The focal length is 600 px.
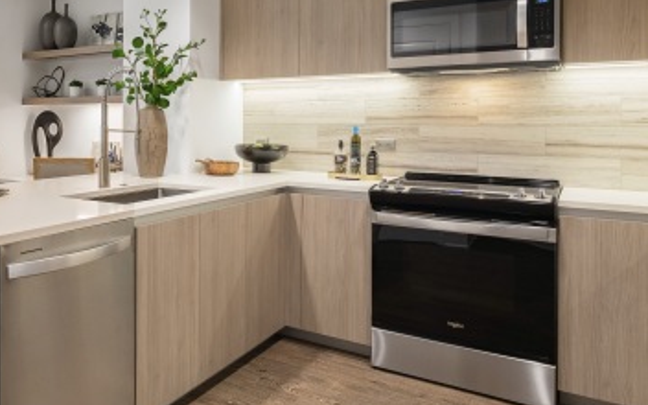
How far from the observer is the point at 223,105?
3.78m

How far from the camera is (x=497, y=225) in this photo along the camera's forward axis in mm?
2836

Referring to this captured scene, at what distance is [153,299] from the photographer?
2220 millimetres

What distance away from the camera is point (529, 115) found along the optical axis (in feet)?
11.0

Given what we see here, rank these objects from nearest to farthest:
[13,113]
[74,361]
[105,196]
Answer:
[74,361] < [105,196] < [13,113]

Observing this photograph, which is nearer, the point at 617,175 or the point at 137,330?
the point at 137,330

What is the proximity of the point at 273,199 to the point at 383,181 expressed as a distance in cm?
56

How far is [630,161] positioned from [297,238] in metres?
1.56

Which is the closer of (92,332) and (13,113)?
(92,332)

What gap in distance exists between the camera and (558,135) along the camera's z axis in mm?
3311

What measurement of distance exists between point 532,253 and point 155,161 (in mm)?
1752

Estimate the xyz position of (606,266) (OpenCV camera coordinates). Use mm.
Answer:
(1035, 214, 2768)

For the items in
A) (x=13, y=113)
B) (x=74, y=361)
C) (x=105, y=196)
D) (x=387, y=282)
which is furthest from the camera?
(x=13, y=113)

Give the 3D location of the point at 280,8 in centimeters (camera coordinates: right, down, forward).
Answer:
(-26, -115, 349)

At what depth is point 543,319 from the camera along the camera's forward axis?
286cm

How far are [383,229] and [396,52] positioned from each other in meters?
0.89

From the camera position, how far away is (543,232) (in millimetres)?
2783

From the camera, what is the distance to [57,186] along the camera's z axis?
8.35ft

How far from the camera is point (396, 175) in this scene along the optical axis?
357 cm

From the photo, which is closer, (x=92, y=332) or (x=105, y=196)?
(x=92, y=332)

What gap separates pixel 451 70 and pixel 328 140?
0.88 meters

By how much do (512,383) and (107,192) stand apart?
1.88 meters

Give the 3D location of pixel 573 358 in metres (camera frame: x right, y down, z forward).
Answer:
(0.93, 0.59, 2.87)
